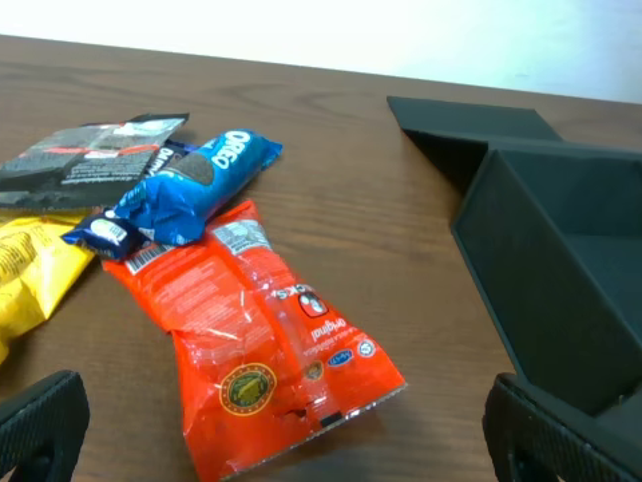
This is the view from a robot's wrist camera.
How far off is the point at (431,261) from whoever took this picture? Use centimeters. Close to 34.3 centimeters.
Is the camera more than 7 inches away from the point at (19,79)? Yes
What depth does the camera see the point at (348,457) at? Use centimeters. Close to 22.4 centimeters.
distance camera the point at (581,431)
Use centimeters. It's 7.1 centimeters away.
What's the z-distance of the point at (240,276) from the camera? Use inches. Approximately 9.3 inches.
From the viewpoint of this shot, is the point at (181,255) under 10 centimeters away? No
